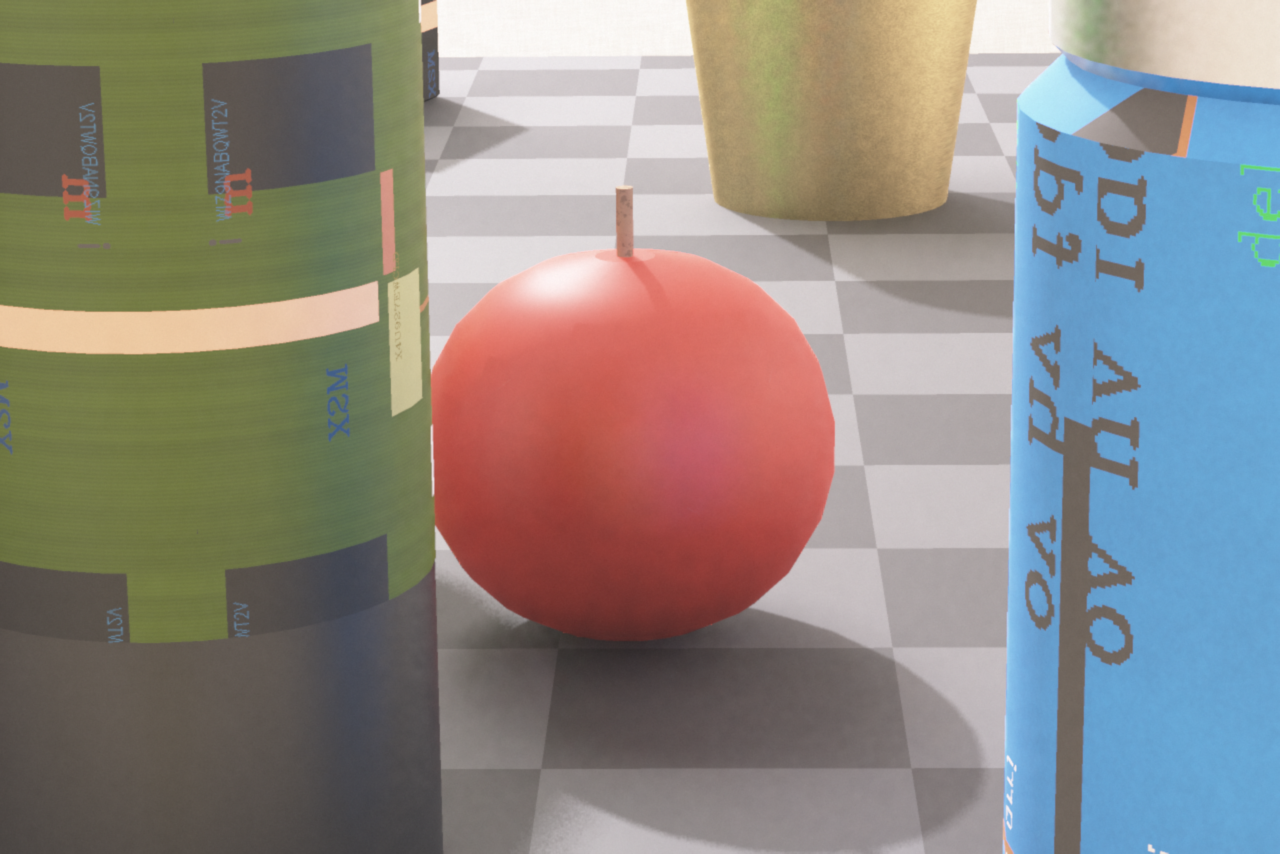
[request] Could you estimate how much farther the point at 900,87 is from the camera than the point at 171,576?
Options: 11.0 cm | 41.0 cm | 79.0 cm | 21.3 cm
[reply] 41.0 cm
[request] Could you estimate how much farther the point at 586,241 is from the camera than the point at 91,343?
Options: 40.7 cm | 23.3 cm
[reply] 40.7 cm
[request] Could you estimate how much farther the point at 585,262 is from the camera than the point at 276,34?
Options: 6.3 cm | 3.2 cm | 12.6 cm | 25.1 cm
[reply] 12.6 cm
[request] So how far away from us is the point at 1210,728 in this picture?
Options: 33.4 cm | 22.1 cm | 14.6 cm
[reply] 33.4 cm
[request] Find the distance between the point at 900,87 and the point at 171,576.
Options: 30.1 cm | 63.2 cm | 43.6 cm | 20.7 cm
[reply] 43.6 cm
